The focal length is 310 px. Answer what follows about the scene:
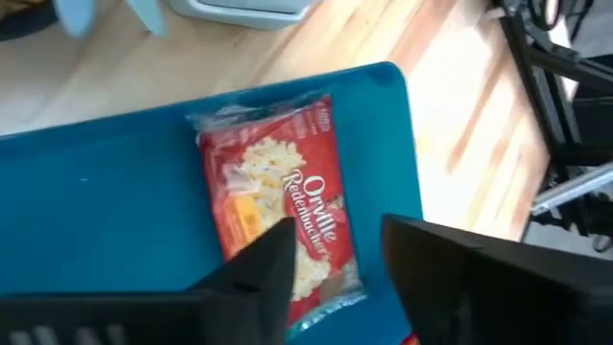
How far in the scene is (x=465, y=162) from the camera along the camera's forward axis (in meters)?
0.39

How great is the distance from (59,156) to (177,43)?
8.5 cm

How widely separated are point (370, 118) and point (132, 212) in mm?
156

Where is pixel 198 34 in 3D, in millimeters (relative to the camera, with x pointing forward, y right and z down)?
(184, -66, -84)

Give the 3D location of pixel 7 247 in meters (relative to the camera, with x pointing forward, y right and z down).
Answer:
(0.135, -0.132, 0.032)

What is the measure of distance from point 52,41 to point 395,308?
0.26m

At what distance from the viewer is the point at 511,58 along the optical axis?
46.7cm

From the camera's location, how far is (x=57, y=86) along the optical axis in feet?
0.49

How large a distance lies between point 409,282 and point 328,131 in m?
0.14

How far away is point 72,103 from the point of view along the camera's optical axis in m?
0.15

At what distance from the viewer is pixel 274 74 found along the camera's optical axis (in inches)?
8.94

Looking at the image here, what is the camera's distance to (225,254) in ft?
0.58

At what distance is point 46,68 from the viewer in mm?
146

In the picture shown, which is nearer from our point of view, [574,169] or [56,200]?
[56,200]

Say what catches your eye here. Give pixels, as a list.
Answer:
- bag (335, 248)

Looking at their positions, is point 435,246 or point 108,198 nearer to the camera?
point 435,246

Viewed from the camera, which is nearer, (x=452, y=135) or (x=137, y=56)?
(x=137, y=56)

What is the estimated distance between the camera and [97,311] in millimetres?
37
